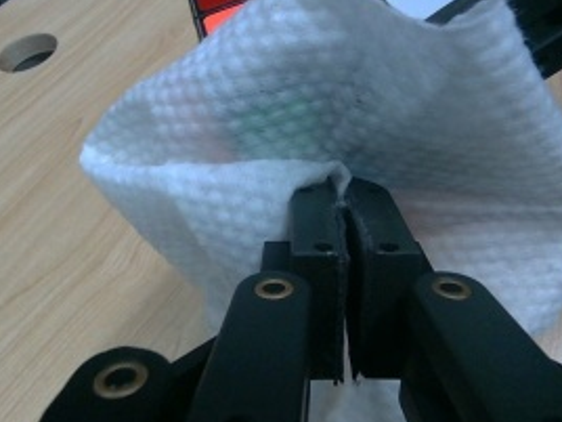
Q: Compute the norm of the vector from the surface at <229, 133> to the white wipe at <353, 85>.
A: 3.1 centimetres
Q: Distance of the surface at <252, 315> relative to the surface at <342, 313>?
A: 2.2 centimetres
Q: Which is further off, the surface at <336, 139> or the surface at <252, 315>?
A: the surface at <336, 139>
